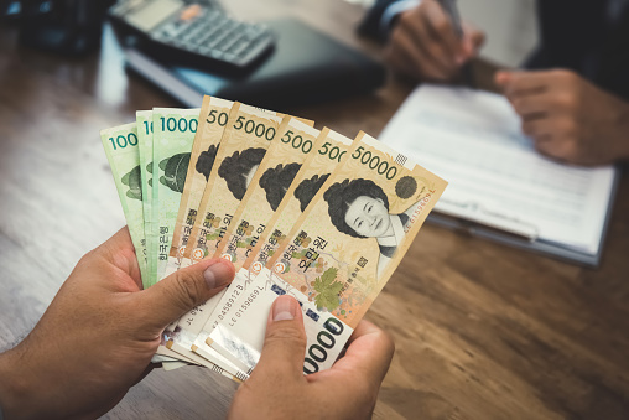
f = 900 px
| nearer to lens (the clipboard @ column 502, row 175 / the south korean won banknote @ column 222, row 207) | south korean won banknote |
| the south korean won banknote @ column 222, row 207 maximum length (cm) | 16 |
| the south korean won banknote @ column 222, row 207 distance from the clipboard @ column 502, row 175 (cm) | 28 |
